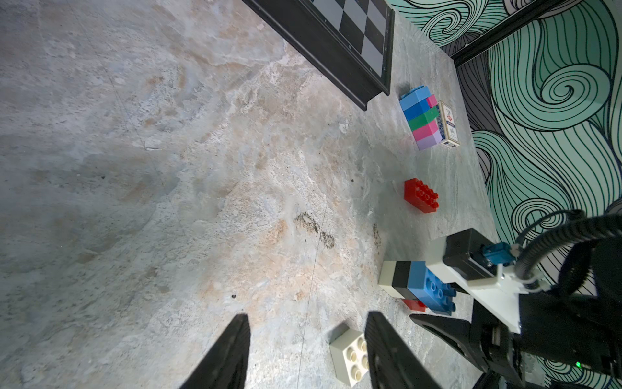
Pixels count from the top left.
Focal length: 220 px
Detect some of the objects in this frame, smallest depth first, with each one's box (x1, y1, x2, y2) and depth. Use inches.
1. white toy brick: [330, 329, 369, 387]; 7.9 in
2. colorful toy brick stack: [378, 261, 456, 315]; 9.6 in
3. white toy brick: [378, 261, 405, 299]; 10.6 in
4. black and white chessboard: [312, 0, 389, 78]; 11.7 in
5. red toy brick: [404, 178, 439, 213]; 13.4 in
6. blue toy brick: [399, 86, 431, 111]; 15.3 in
7. colorful toy brick stack: [399, 86, 442, 150]; 15.4 in
8. blue toy brick: [404, 99, 431, 121]; 15.4 in

